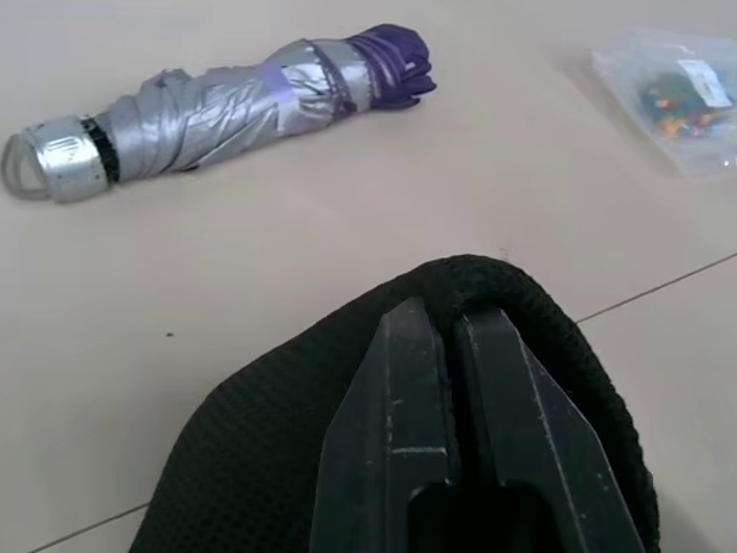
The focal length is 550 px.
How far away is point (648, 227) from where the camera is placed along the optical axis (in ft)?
1.014

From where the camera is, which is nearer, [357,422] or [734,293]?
[357,422]

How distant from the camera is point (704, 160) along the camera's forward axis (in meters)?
0.361

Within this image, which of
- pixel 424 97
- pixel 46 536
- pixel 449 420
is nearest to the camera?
pixel 449 420

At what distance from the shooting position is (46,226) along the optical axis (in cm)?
23.8

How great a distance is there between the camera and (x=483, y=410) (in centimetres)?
6.4

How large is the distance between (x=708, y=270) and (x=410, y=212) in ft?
0.548

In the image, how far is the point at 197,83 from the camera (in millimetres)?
264

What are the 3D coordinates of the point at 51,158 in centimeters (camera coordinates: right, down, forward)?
(-13.4, -5.0, 23.4)

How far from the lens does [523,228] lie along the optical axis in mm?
290

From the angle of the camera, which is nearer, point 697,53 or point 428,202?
point 428,202

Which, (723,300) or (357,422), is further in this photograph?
(723,300)

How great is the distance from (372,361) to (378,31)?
296mm

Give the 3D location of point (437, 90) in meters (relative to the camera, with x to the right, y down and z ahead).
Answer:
(0.046, -0.124, 0.363)

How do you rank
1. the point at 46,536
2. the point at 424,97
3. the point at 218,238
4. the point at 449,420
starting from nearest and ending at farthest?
the point at 449,420, the point at 46,536, the point at 218,238, the point at 424,97

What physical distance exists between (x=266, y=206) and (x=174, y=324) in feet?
0.257

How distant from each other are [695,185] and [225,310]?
0.991 ft

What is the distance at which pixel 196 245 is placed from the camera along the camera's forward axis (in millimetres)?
247

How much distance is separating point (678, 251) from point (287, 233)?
215 mm

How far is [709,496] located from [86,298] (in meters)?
0.256

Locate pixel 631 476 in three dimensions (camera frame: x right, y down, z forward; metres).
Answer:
(0.047, 0.036, 0.096)

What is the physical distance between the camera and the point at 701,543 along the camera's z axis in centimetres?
19.4

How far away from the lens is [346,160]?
0.303 m
